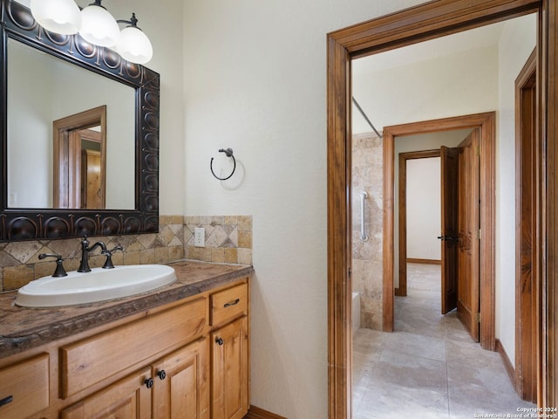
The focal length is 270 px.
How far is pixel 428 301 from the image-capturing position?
3.68 metres

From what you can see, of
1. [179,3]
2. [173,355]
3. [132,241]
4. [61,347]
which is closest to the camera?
[61,347]

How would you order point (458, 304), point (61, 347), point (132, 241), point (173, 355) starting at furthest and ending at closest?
point (458, 304)
point (132, 241)
point (173, 355)
point (61, 347)

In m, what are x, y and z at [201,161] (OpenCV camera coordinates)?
(-0.49, -0.31, 1.76)

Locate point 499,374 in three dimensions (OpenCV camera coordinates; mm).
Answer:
(1609, 1208, 2010)

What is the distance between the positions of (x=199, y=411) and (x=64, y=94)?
153cm

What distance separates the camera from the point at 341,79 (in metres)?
1.33

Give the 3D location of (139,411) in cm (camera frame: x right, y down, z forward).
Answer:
(-48, 70, 96)

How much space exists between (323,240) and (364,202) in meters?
1.64

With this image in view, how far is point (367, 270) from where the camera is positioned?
2.83 metres

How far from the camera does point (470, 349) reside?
2.38 m

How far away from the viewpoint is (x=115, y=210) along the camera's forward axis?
1.42m

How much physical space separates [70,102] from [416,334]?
10.5 ft

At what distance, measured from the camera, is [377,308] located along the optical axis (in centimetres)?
278

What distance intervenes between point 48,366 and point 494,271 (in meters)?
2.91

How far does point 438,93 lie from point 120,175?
8.95 ft

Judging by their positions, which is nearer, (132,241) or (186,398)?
(186,398)

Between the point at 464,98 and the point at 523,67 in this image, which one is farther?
the point at 464,98

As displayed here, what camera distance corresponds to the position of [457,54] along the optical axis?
8.24 ft

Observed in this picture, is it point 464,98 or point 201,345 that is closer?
point 201,345

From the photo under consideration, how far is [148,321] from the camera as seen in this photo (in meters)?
0.99

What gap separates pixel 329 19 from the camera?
1.37m

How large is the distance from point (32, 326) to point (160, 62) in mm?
1546
